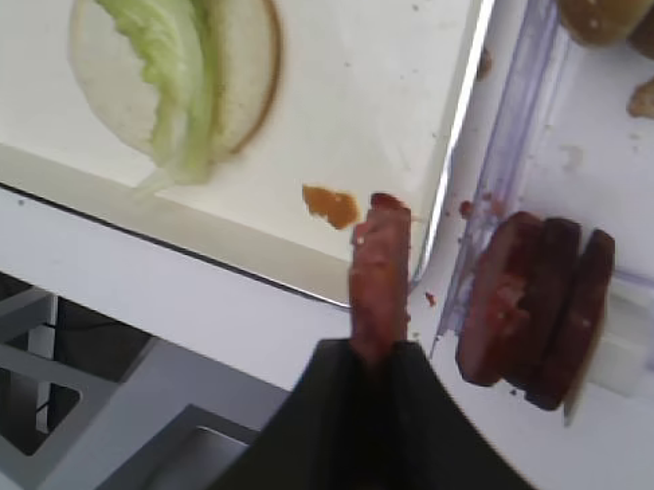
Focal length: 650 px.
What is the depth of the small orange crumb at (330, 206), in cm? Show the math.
Physical size ≈ 1.4 cm
Opposite edges: (328, 222), (334, 189)
Apparent size = √((334 − 328)² + (222 − 189)²) = 34 px
Depth = focal length × physical size ÷ apparent size = 650 × 1.4 ÷ 34 = 26.8 cm
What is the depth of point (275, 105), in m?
0.27
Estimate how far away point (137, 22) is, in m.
0.25
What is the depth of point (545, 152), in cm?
23.9
